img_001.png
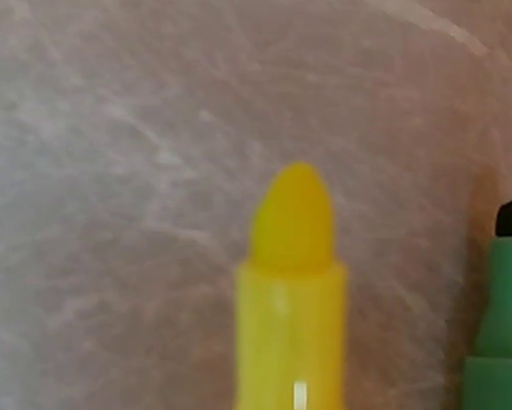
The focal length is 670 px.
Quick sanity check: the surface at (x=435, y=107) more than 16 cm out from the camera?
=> no
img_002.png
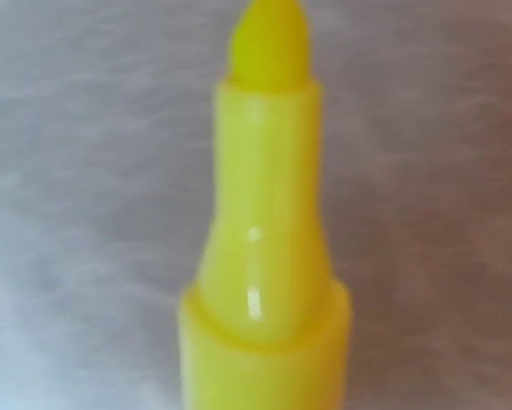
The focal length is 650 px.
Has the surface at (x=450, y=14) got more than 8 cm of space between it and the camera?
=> yes
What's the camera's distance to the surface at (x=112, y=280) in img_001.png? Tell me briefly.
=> About 10.0 cm from the camera.
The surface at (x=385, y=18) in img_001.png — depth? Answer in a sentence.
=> I'd estimate 11.5 cm.
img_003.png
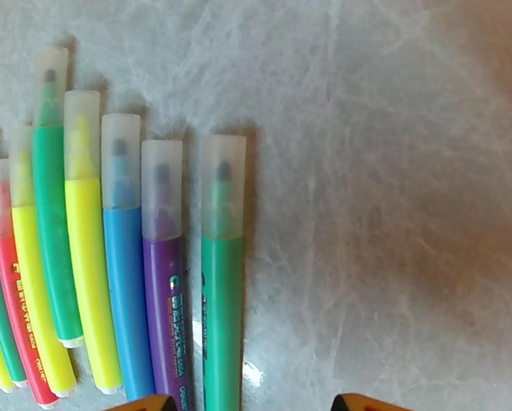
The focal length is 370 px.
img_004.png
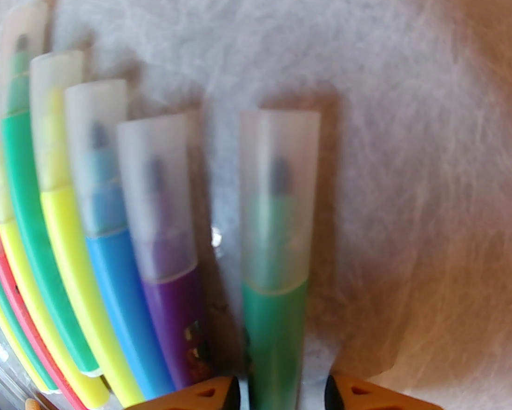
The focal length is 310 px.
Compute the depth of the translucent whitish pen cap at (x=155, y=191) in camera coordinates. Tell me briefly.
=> Depth: 6.4 cm.
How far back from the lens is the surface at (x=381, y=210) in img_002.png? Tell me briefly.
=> Roughly 14.4 cm from the viewpoint.
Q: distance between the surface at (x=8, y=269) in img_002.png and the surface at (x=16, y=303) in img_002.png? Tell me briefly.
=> Somewhere around 0.8 cm.
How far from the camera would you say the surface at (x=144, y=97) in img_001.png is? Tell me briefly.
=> 10.6 cm, roughly.
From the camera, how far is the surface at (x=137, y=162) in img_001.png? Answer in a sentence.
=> The surface at (x=137, y=162) in img_001.png sits about 10.4 cm away.
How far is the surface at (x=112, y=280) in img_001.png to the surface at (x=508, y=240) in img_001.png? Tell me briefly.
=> Just about 6.3 cm.
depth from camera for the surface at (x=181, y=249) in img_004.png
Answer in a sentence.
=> It's 7.0 cm away.
